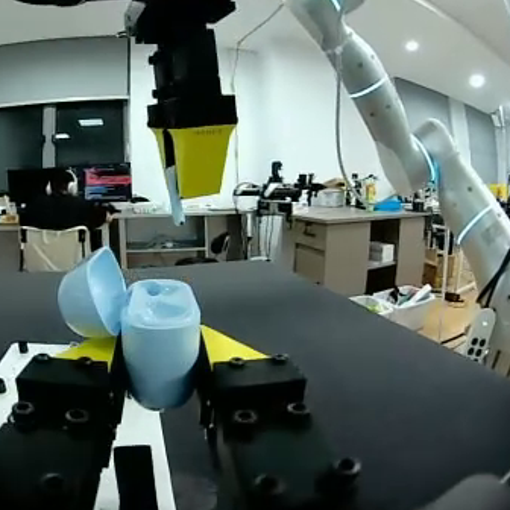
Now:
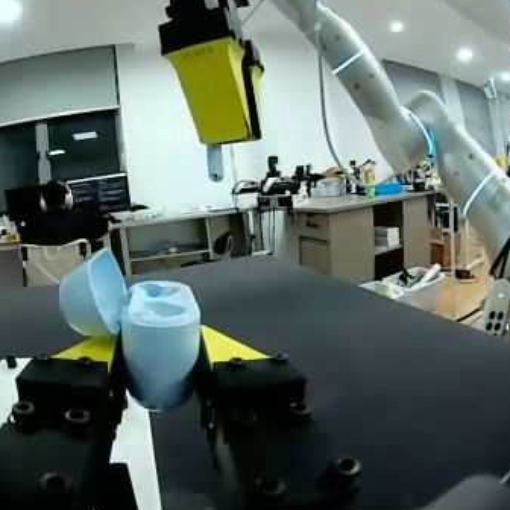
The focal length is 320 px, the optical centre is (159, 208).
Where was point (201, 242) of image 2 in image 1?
[197, 239]
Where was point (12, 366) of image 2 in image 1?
[24, 351]
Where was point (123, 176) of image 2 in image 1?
[126, 167]
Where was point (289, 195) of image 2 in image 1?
[289, 201]
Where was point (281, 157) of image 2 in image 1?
[285, 163]
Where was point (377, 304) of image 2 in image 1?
[366, 318]
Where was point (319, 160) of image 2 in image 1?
[323, 170]
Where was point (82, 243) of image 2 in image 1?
[82, 230]
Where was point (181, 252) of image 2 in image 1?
[177, 248]
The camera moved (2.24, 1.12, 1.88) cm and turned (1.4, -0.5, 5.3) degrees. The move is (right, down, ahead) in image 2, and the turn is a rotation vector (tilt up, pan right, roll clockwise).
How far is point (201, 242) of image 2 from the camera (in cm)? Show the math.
In image 1: (197, 239)
Lens distortion: small
Corrected for the turn = (197, 239) rotated by (-1.4, 0.5, -5.3) degrees = (203, 243)
Shift in x = 203 - 201 = 2 px, too small to triangulate
Depth by eye ≈ 264.3 cm
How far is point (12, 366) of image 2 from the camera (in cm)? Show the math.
In image 1: (24, 351)
Lens distortion: too large to triangulate
Depth by eye ≈ 28.2 cm
